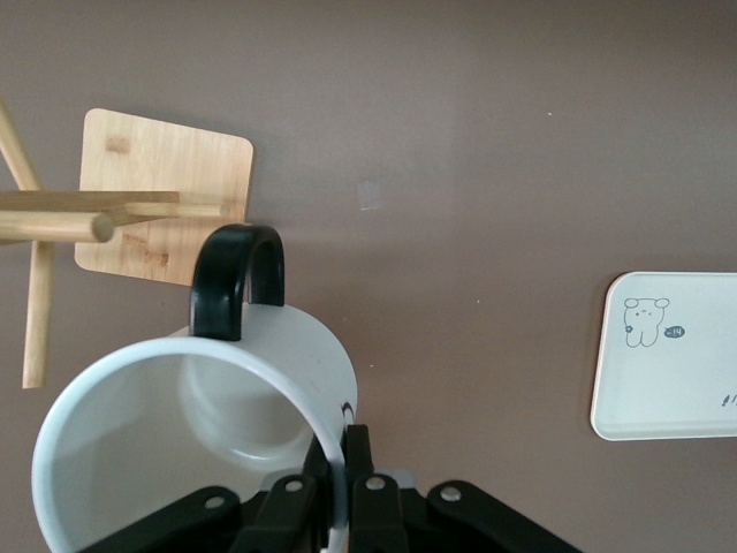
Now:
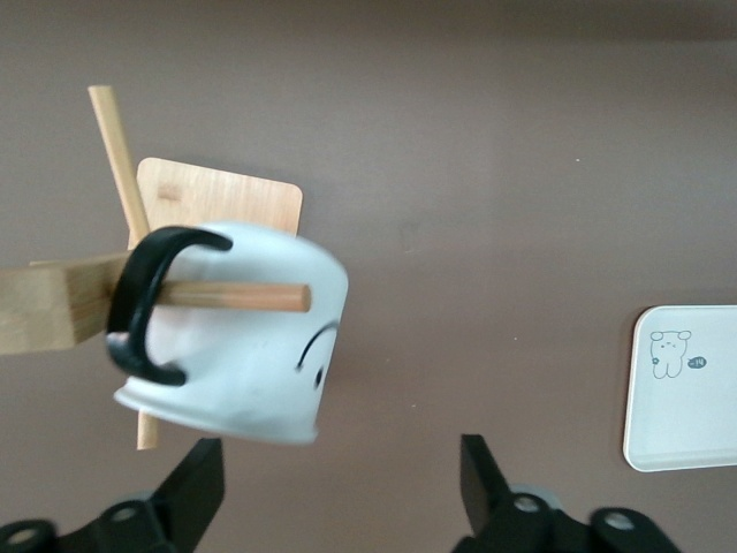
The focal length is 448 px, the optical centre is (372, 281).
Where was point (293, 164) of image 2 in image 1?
[244, 116]
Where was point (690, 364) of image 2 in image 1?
[667, 333]
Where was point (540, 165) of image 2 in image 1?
[508, 119]
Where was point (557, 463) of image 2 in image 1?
[521, 429]
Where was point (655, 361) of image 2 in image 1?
[629, 329]
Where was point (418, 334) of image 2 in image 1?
[376, 294]
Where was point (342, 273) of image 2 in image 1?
moved
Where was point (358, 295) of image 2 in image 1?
[313, 253]
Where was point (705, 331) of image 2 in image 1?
[685, 299]
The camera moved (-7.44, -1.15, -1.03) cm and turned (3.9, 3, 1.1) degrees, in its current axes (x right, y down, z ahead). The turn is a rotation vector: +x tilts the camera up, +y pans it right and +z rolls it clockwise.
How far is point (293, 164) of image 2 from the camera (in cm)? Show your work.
In image 1: (244, 116)
Lens distortion: small
Without the rotation = (244, 116) rotated by (-3.9, -3, -1.1) degrees = (219, 150)
Shift in x = 219 − 293 = -74 px
Pixels from centre = 219 − 372 = -153 px
Depth = (focal length × move right − pixels from centre × move ahead) / shift = (448 × (-7.44) − (-153) × (-1.03)) / (-74) = (-3333.12 − 157.59) / (-74) = -3490.71 / (-74) = 47.2 cm
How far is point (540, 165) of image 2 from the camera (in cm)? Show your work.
In image 1: (508, 119)
Lens distortion: small
Without the rotation = (508, 119) rotated by (-3.9, -3, -1.1) degrees = (477, 152)
Shift in x = 477 − 540 = -63 px
Pixels from centre = 477 − 372 = 105 px
Depth = (focal length × move right − pixels from centre × move ahead) / shift = (448 × (-7.44) − 105 × (-1.03)) / (-63) = (-3333.12 − (-108.15)) / (-63) = -3224.97 / (-63) = 51.2 cm
